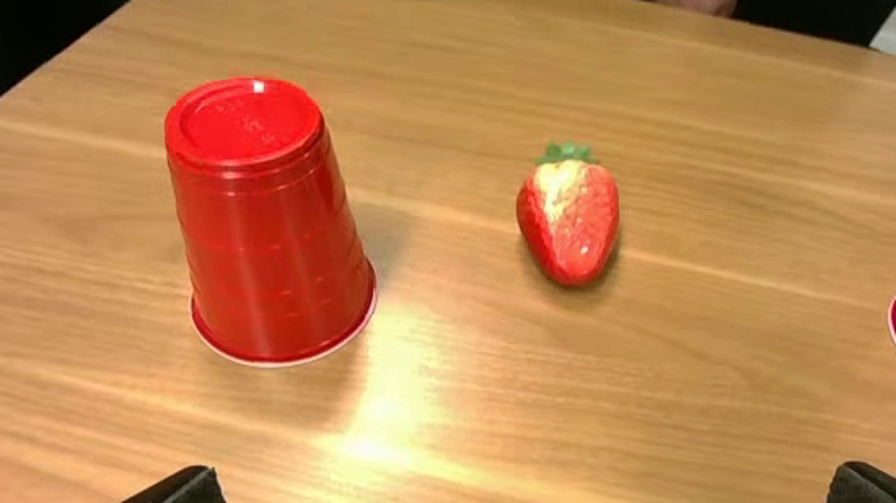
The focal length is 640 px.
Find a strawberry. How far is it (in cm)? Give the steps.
Pixel: (570, 217)
Edge pixels: (517, 215), (618, 215)
Span in pixels = 618 - 517 = 101 px
Actual span: about 5.7 cm
Distance = focal length * actual span / span in pixels = 640 * 5.7 / 101 = 36.1 cm
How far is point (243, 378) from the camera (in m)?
0.307
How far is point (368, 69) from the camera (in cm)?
49.1
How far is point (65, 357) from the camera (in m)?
0.303
